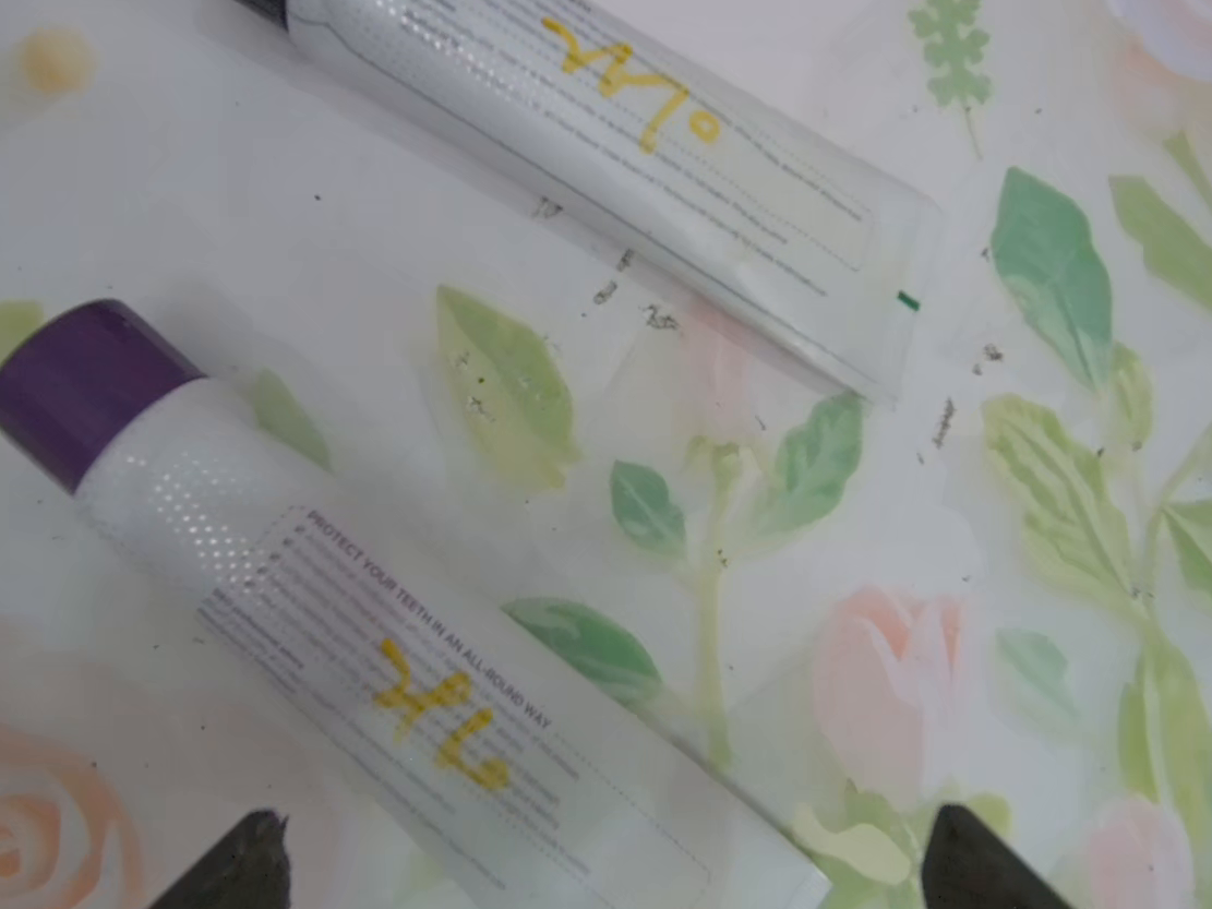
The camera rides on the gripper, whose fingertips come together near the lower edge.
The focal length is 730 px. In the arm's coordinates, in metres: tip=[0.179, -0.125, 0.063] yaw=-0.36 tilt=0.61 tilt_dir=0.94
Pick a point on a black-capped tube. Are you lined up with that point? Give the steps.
Black-capped tube: pixel (587, 111)
Going straight down, the gripper lands at: (583, 770)
Offset right in the picture ≈ 0.000 m
Offset up in the picture ≈ 0.116 m
Picture right, in the arm's axes = (cos(yaw), sin(yaw)) = (cos(-0.36), sin(-0.36)) = (0.936, -0.352)
Picture up, in the arm's axes = (-sin(yaw), cos(yaw)) = (0.352, 0.936)
Move = offset right × picture right + offset up × picture up = 0.000 × (0.936, -0.352) + 0.116 × (0.352, 0.936) = (0.041, 0.109) m
Goal = tip + move = (0.179, -0.125) + (0.041, 0.109) = (0.220, -0.016) m
Length of the move = √(0.041² + 0.109²) = 0.116 m
Lined up (within 0.02 m)? 0.116 ≥ 0.02, so no
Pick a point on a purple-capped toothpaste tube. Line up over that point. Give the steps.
Purple-capped toothpaste tube: pixel (405, 669)
Going straight down, the gripper lands at: (583, 770)
Offset right in the picture ≈ -0.031 m
Offset up in the picture ≈ 0.019 m
Picture right, in the arm's axes = (cos(yaw), sin(yaw)) = (cos(-0.36), sin(-0.36)) = (0.936, -0.352)
Picture up, in the arm's axes = (-sin(yaw), cos(yaw)) = (0.352, 0.936)
Move = offset right × picture right + offset up × picture up = -0.031 × (0.936, -0.352) + 0.019 × (0.352, 0.936) = (-0.022, 0.029) m
Goal = tip + move = (0.179, -0.125) + (-0.022, 0.029) = (0.157, -0.096) m
Length of the move = √((-0.022)² + 0.029²) = 0.036 m
Lined up already (within 0.02 m)? 0.036 ≥ 0.02, so no
